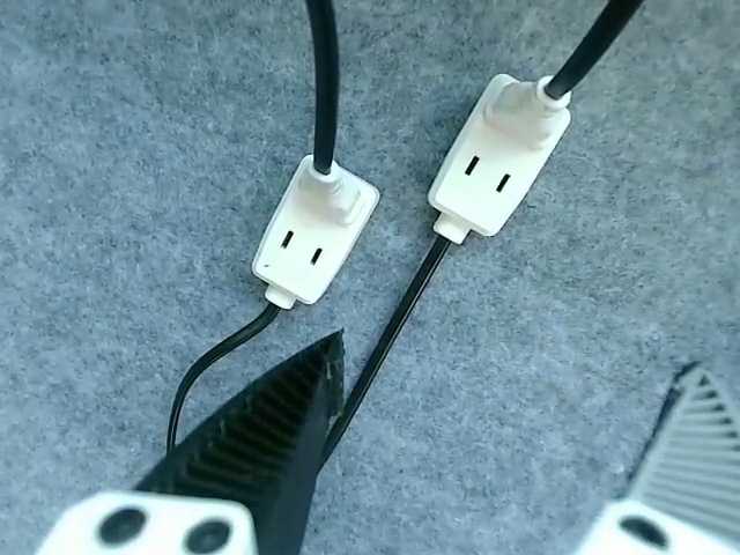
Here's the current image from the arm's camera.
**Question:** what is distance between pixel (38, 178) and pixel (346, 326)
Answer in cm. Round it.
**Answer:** I get 13 cm.

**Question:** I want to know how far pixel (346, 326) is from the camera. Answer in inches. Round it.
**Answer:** It's roughly 8 in from the lens.

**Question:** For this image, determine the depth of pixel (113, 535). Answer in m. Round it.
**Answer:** The depth is 0.07 m.

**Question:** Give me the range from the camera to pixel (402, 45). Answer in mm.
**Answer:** Depth: 183 mm.

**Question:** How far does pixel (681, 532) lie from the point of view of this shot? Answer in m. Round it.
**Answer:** 0.07 m.

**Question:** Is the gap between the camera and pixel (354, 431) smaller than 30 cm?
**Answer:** yes

